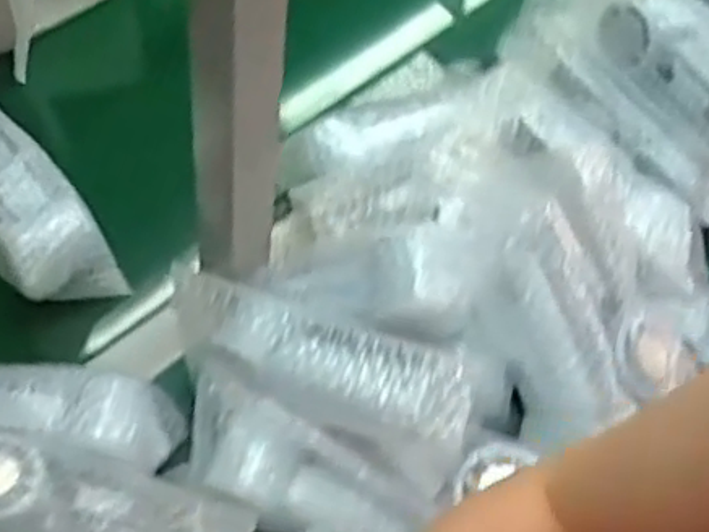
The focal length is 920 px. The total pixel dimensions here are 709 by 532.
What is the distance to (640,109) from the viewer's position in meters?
0.713

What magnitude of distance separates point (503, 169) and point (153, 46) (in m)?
0.415

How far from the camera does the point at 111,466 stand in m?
0.553

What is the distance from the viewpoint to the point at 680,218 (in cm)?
64.8

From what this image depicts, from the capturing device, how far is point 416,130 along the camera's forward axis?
2.422 feet

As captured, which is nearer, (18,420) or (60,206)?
(18,420)

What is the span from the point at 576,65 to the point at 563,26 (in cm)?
3.1

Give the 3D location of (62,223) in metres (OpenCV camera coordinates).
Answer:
(-0.208, -0.031, 0.640)

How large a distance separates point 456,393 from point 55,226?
0.304 meters

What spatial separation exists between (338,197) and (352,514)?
0.225 meters

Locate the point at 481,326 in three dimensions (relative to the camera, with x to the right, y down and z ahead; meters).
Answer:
(0.081, 0.039, 0.610)

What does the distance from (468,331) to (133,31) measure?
487mm

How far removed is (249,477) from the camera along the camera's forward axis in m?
0.552

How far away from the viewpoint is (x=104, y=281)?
675 mm

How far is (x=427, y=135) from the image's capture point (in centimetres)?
73.5

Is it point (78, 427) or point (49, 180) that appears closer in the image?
point (78, 427)

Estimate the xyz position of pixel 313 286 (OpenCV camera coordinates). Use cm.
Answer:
(-2.9, 1.4, 63.0)

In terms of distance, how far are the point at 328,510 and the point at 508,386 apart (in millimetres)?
148

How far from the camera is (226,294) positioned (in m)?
0.604

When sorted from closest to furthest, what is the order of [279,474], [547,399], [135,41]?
[279,474] < [547,399] < [135,41]

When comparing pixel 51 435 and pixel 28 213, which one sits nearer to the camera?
pixel 51 435

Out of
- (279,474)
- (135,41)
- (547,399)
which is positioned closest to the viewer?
(279,474)

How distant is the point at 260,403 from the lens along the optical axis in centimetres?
56.9
